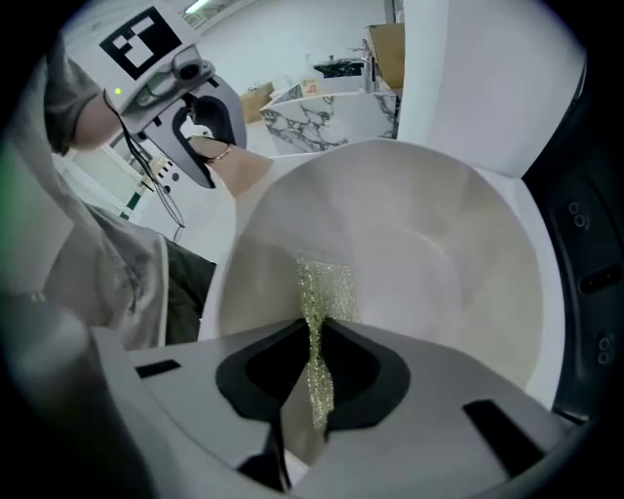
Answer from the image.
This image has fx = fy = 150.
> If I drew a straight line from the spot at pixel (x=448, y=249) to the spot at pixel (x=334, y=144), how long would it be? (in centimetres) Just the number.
53.1
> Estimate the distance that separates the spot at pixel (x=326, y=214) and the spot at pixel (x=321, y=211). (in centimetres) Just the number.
0.7
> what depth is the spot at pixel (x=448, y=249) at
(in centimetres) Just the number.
15.6
